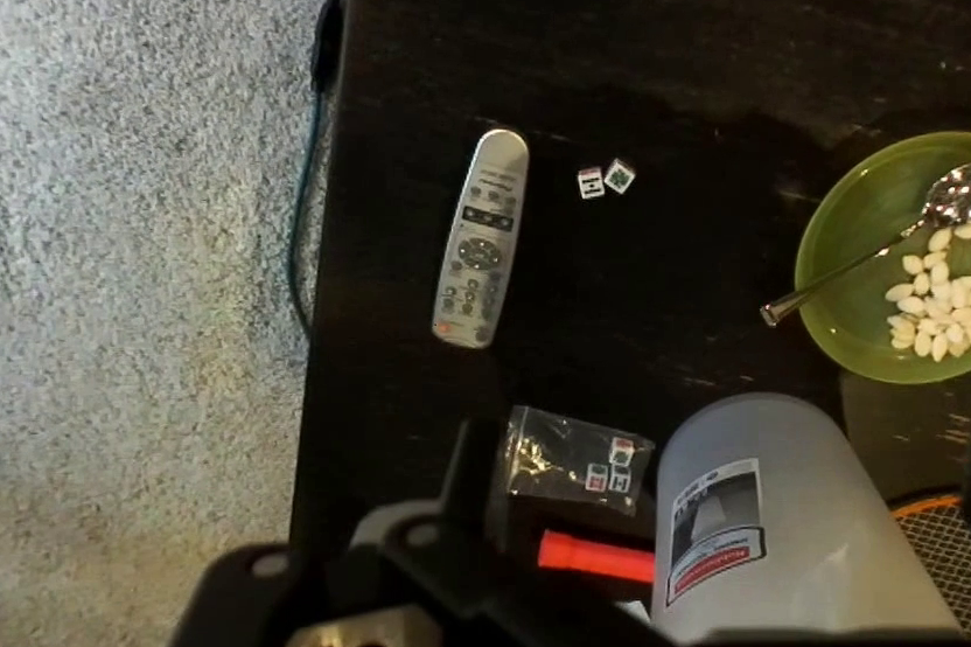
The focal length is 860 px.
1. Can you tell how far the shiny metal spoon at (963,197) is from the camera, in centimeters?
about 58.0 centimeters
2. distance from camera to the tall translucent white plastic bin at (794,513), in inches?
about 19.1 inches
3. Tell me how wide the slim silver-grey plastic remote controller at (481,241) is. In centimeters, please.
about 4.8 centimeters
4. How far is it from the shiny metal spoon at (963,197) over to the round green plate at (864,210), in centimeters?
about 6.4 centimeters
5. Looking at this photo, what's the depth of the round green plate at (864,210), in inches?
about 23.6 inches
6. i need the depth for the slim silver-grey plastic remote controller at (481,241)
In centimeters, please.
about 59.4 centimeters
